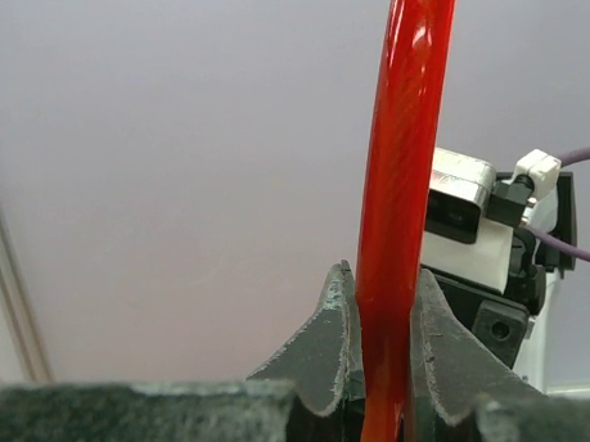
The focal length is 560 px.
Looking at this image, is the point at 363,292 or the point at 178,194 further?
the point at 178,194

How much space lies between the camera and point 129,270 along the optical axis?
37.58 inches

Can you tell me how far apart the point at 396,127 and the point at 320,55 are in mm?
717

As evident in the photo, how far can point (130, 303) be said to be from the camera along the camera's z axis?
972 millimetres

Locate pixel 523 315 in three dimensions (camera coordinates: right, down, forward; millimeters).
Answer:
(102, 43, 236)

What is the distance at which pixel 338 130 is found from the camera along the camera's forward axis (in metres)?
0.807

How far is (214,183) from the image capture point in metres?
0.876

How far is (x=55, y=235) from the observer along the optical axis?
96.4 cm

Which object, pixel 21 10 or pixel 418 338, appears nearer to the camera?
pixel 418 338

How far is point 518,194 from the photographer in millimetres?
245

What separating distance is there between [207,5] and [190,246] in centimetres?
36.0

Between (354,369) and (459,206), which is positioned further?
(459,206)

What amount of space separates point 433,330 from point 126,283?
916 mm

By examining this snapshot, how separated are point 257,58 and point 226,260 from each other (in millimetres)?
314

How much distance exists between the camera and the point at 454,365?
0.084 metres

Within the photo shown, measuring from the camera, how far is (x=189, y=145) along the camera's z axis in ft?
2.843

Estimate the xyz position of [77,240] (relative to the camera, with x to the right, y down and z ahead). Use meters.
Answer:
(-0.339, 0.031, 0.959)

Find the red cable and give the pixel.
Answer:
(405, 130)
